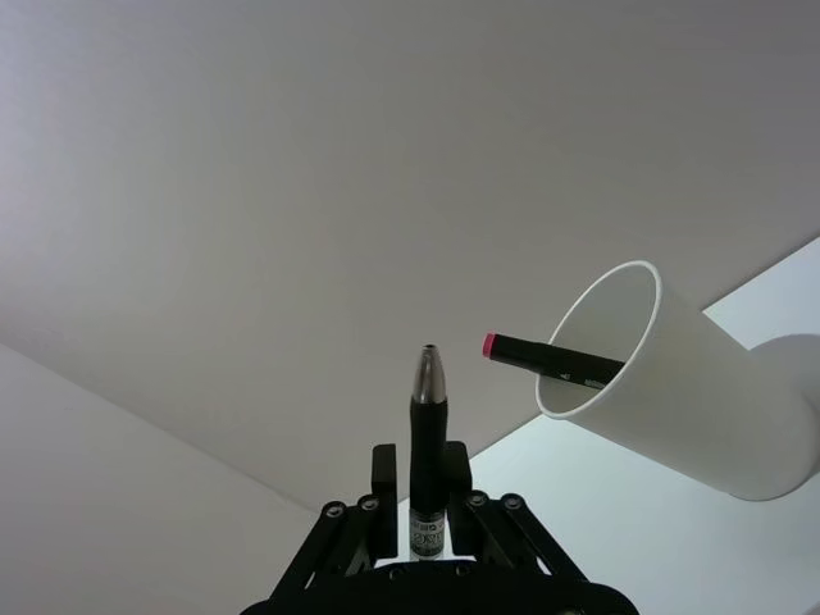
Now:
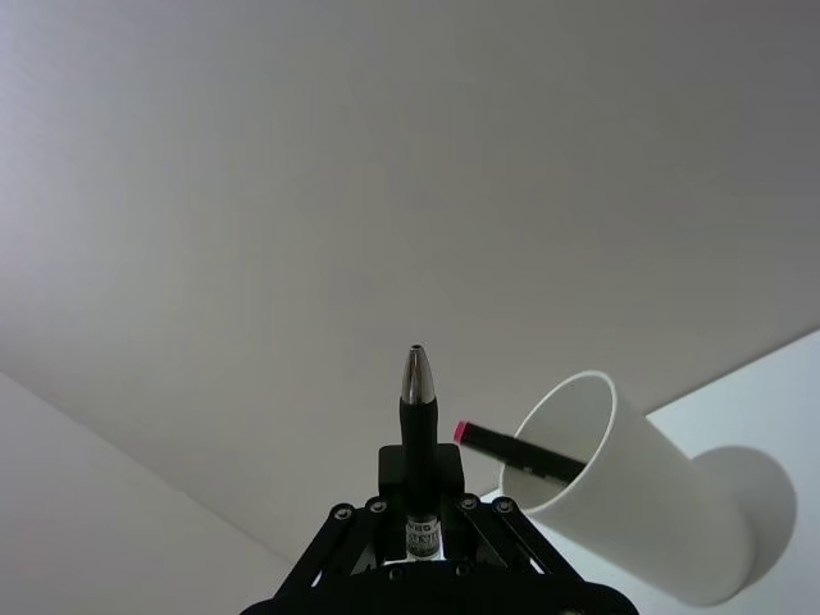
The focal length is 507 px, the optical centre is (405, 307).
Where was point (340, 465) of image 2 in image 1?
[367, 407]
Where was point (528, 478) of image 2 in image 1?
[565, 385]
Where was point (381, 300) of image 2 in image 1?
[395, 223]
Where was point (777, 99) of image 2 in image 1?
out of view
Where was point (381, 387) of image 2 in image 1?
[402, 319]
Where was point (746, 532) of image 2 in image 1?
[811, 419]
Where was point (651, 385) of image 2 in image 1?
[691, 287]
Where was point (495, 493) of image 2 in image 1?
[528, 421]
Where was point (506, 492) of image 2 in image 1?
[544, 399]
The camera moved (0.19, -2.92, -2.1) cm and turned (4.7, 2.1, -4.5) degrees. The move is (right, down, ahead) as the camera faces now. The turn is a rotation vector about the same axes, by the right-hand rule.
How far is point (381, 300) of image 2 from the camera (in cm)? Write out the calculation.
Match in image 1: (395, 223)
Lens distortion: small
Without the rotation = (395, 223) rotated by (-4.7, -2.1, 4.5) degrees = (382, 264)
Parallax in y = 264 − 300 = -36 px
Pixels from centre = 264 − 307 = -43 px
Depth = (focal length × move down − pixels from centre × move ahead) ÷ parallax = (507 × (-2.92) − (-43) × (-2.1)) ÷ (-36) = (-1480.44 − 90.3) ÷ (-36) = -1570.74 ÷ (-36) = 43.6 cm
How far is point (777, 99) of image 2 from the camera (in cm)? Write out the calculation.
Match in image 1: out of view, so can't triangulate
Estimated depth ≈ 25.0 cm
